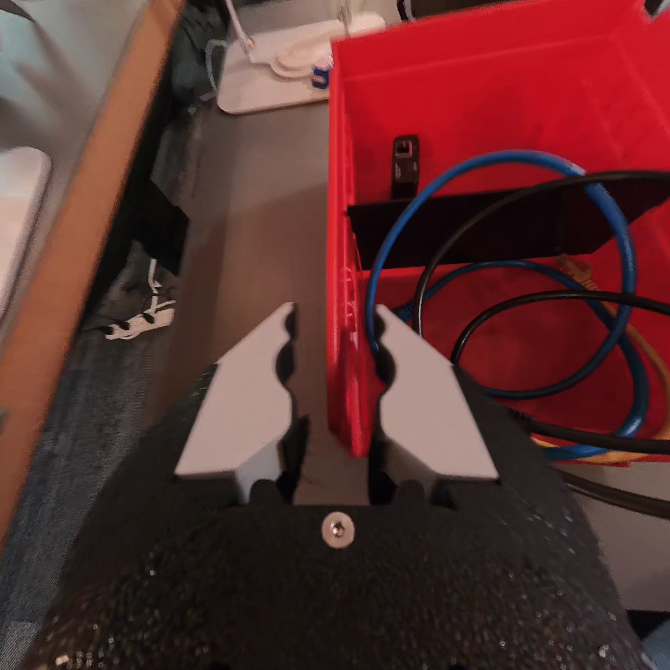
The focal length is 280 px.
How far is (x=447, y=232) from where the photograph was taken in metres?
0.197

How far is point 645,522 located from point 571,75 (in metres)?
0.323

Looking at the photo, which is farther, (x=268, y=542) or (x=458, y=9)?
(x=458, y=9)

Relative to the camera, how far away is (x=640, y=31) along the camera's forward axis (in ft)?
0.602

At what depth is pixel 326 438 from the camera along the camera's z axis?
0.704 ft

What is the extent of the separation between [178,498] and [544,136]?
0.375 meters

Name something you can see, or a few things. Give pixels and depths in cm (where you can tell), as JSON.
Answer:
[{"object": "port", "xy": [403, 148], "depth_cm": 23.5}, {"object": "red bin", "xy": [507, 90], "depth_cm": 23.4}, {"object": "coiled blue ethernet cord", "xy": [627, 254]}, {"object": "orange-yellow cord", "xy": [576, 272]}, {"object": "black divider", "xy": [471, 232]}]

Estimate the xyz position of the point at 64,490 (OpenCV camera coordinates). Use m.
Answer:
(-0.858, 0.492, 0.892)

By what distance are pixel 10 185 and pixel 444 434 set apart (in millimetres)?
306

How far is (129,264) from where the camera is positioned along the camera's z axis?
3.760 feet

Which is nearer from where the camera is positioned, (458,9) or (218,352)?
(218,352)

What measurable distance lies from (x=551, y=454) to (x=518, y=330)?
110mm

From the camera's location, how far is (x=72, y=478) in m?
0.899

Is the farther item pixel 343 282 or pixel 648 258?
pixel 648 258

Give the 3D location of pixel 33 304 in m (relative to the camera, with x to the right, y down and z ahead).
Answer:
(-0.172, -0.018, 0.161)

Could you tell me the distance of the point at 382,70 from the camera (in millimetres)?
223

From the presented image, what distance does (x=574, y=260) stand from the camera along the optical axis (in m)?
0.218

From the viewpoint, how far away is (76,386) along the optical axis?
100.3cm
